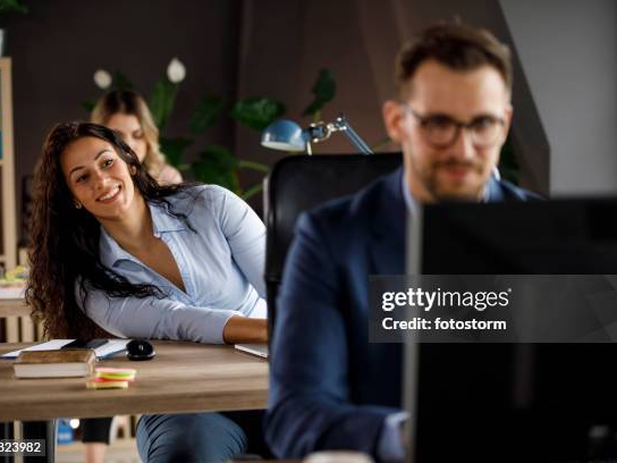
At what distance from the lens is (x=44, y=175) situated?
8.28ft

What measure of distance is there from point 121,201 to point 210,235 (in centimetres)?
23

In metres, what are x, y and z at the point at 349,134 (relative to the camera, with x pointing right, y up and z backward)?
(0.10, 0.23, -2.44)

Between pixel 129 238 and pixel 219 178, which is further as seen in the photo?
pixel 219 178

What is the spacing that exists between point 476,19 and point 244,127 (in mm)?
1795

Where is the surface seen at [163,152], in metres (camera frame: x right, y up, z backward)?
(-0.72, 0.39, -5.16)

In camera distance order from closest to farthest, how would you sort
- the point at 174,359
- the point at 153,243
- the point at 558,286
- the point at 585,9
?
the point at 558,286 → the point at 174,359 → the point at 153,243 → the point at 585,9

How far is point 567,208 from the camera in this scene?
101cm

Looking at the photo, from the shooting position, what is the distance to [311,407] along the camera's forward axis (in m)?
1.27

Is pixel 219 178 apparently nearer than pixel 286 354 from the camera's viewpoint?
No

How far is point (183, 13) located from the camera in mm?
5659

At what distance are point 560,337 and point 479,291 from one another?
10cm

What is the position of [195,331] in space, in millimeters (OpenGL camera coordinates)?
(-251, -223, -2310)

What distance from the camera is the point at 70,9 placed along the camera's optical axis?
5.45 m

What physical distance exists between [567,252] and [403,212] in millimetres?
360

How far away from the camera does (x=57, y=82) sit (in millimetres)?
5470

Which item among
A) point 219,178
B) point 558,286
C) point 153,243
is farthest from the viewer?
point 219,178

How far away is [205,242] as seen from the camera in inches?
97.9

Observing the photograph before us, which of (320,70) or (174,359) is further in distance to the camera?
(320,70)

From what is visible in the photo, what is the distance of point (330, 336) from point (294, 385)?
0.08 m

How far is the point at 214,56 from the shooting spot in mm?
5698

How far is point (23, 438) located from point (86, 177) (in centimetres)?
68

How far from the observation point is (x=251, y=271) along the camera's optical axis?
2478mm
